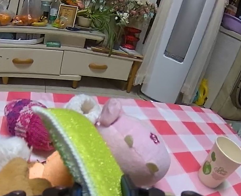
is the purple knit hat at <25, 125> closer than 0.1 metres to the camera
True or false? false
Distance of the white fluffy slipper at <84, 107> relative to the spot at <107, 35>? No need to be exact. 1.11 metres
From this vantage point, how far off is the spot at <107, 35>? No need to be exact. 1.34 metres
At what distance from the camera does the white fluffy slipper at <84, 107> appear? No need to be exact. 0.33 metres
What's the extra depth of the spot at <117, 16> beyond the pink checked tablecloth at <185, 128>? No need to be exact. 0.89 metres
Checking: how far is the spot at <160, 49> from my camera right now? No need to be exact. 1.38 metres
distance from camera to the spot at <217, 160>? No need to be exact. 0.28 metres
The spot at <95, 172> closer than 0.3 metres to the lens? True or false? true
